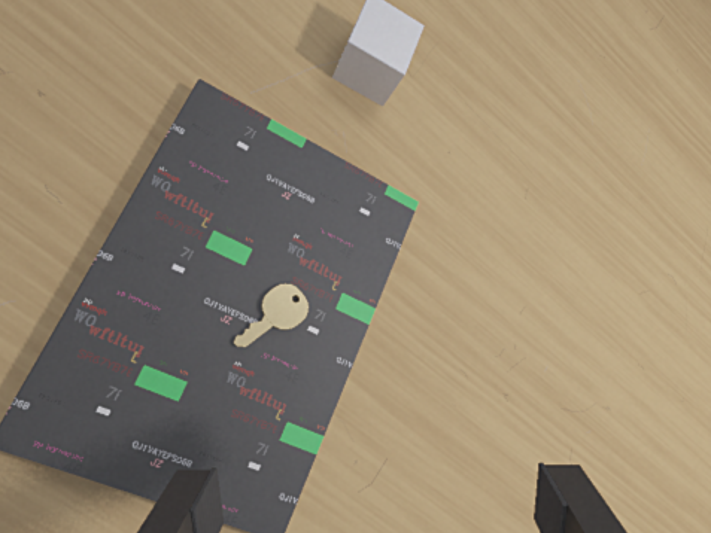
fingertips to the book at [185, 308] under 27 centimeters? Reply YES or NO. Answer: YES
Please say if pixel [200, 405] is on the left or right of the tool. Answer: That's left.
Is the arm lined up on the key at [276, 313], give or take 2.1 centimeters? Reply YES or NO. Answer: NO
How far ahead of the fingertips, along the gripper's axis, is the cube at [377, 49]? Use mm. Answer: 163 millimeters.
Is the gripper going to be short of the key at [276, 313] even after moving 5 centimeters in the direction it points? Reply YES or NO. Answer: YES
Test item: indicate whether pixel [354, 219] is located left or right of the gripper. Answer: Pretty sure it's left.
